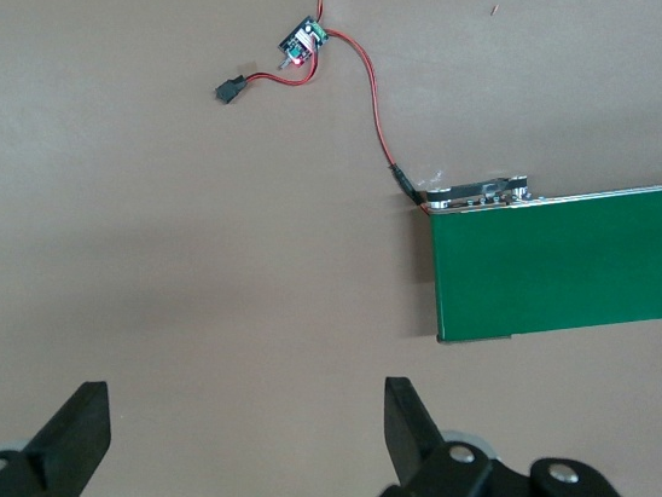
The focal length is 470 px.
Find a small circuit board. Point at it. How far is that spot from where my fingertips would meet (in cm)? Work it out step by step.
Where the fingertips would meet: at (249, 390), depth: about 16.4 cm
Small circuit board: at (306, 39), depth: about 54.2 cm
Forward = object depth - fingertip depth = 54.2 - 16.4 = 37.8 cm
Right of the fingertips: about 4.2 cm
Down from the fingertips: about -26.4 cm
Straight-line distance = sqrt(forward^2 + right^2 + down^2) = sqrt(37.8^2 + 4.2^2 + (-26.4)^2) = 46.3 cm
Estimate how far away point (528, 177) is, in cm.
57.2
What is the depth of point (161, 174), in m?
0.581
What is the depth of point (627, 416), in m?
0.617
